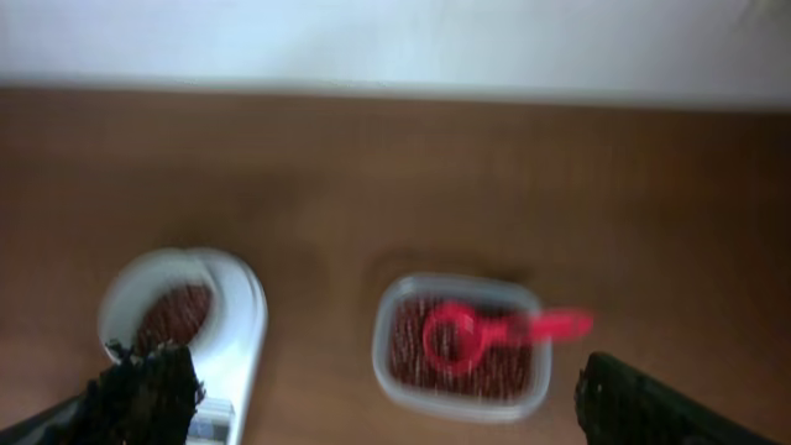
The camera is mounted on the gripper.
1. Tell me the along-axis distance from the gripper's tips to the bowl at pixel (476, 291). I need it in cm. Reply in plain English.
About 26.0 centimetres.
2. remaining fingertip advance to the white scale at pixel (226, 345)? I need it in cm. Reply in plain English.
Approx. 25.8 centimetres.
3. Is the red scoop less than 60 centimetres from the gripper's fingertips? Write 1 for yes and 0 for no.
1
4. How much do the fingers need to go left or right to get in line with the white scale? I need it in cm. Reply in plain English.
17.7 centimetres left, roughly.
5. How far left/right must the TCP travel to sit in line with the bowl at pixel (476, 291)? I need it in cm. Reply in plain English.
Close to 8.1 centimetres right.
